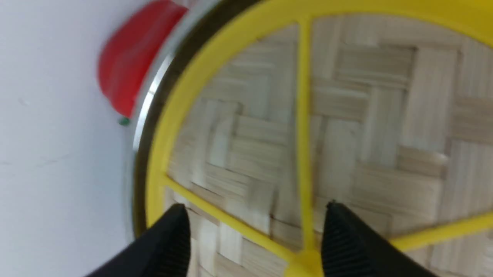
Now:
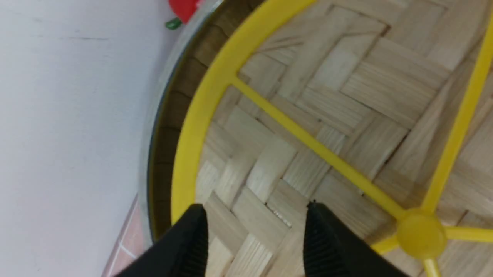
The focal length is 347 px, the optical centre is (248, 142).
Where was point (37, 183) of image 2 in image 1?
out of view
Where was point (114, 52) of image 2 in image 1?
[80, 165]
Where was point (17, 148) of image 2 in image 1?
out of view
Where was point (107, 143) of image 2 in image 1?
[102, 247]
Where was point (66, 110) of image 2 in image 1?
[52, 233]
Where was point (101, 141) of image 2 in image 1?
[95, 248]
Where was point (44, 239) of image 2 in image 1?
out of view
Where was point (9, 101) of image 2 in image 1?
out of view
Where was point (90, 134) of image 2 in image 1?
[82, 245]
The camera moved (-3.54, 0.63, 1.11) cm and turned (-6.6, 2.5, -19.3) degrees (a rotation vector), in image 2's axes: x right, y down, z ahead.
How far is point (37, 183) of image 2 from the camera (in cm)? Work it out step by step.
In image 1: out of view, so can't triangulate
Depth ≈ 22.5 cm
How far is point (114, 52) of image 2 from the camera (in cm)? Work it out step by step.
In image 1: (80, 165)
Lens distortion: small
Without the rotation = (80, 165) rotated by (6.6, -2.5, 19.3) degrees = (68, 65)
Shift in x = 68 - 114 = -46 px
Pixels from centre = 68 - 248 = -180 px
Depth = (focal length × move right - pixels from centre × move ahead) / shift = (347 × (-3.54) - (-180) × 1.11) / (-46) = (-1228.38 - (-199.8)) / (-46) = -1028.58 / (-46) = 22.4 cm
